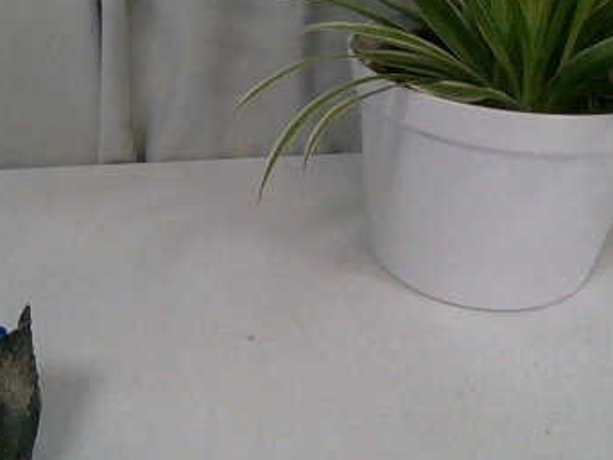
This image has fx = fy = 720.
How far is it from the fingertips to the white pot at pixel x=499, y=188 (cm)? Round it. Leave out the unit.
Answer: 28
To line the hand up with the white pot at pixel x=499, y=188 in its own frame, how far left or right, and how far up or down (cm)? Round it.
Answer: right by 11 and down by 10
